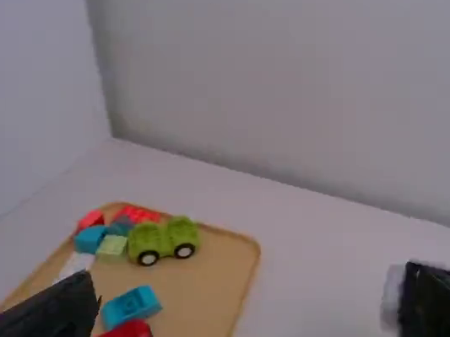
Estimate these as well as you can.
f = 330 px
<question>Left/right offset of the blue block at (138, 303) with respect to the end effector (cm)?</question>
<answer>left: 13.7cm</answer>
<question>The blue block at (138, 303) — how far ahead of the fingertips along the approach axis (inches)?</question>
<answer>8.1in</answer>
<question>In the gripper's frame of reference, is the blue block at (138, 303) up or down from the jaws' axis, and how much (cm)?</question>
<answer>down: 23.9cm</answer>
